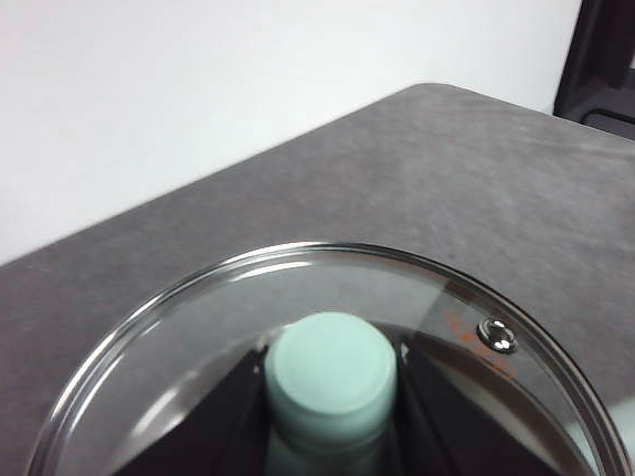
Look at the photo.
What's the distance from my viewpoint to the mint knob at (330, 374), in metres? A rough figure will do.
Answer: 0.10
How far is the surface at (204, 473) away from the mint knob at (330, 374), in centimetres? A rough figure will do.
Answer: 3
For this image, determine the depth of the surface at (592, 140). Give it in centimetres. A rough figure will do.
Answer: 66
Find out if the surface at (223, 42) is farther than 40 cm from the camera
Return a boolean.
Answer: true
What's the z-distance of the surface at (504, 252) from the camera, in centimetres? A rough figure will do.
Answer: 48
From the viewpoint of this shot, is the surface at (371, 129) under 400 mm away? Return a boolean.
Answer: false
